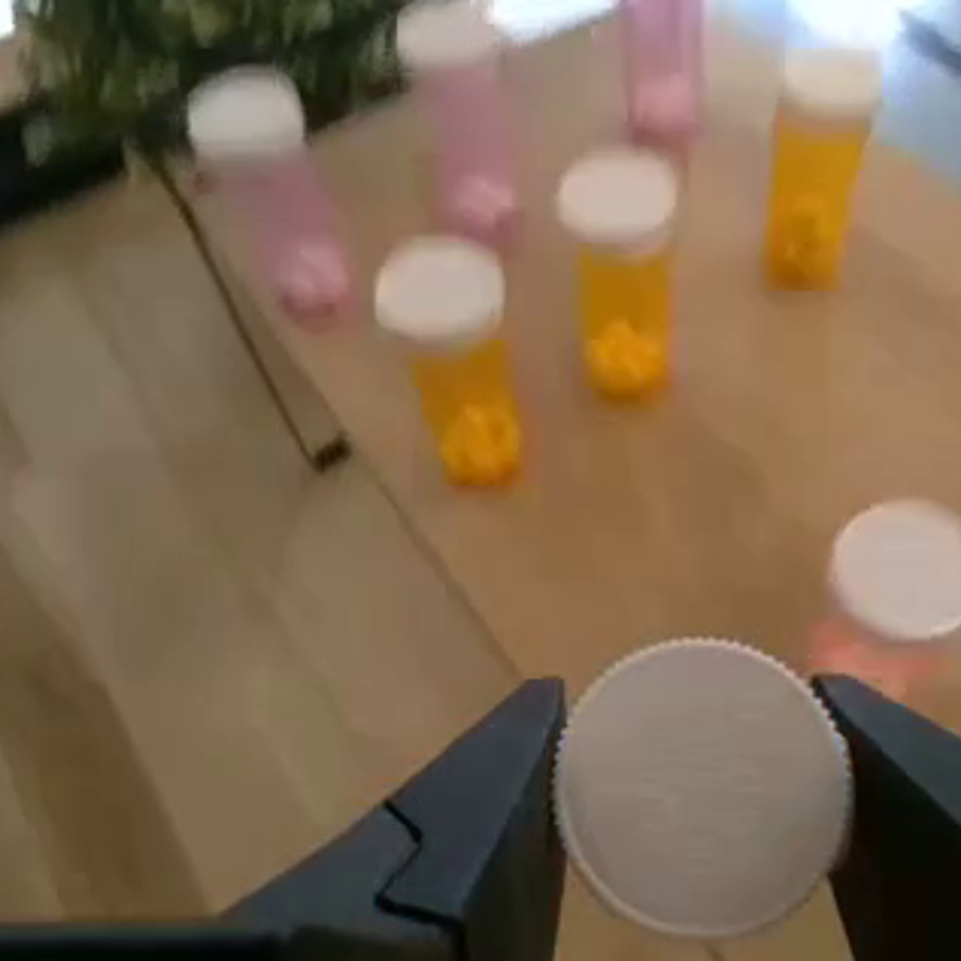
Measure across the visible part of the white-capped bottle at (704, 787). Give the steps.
True span ≈ 2.6 cm
Opposite edges: (704, 638), (704, 938)
Span in the image = 938 − 638 = 300 px
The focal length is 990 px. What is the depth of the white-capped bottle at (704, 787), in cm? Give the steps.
Distance = focal length × true span ÷ span in the image = 990 × 2.6 ÷ 300 = 8.6 cm
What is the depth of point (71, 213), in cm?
53.1
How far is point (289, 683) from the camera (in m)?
0.389
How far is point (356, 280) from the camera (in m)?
0.293
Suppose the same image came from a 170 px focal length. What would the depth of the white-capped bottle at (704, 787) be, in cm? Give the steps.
Distance = focal length × true span ÷ span in the image = 170 × 2.6 ÷ 300 = 1.5 cm
